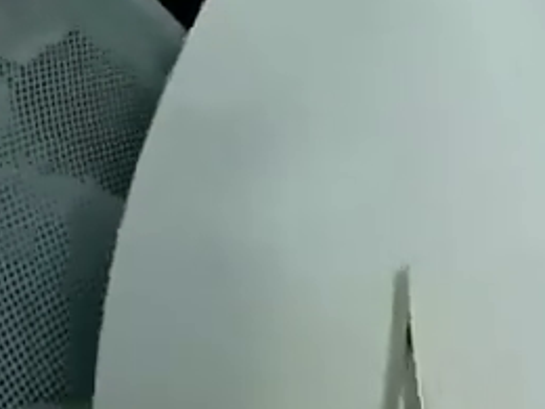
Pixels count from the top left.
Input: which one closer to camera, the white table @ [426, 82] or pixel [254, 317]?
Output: Pixel [254, 317].
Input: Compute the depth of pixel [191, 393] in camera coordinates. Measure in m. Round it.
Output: 0.16 m.
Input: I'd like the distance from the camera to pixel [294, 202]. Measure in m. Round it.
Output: 0.19 m.
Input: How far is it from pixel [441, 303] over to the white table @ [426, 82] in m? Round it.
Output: 0.12 m.
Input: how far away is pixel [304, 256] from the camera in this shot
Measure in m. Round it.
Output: 0.18 m.
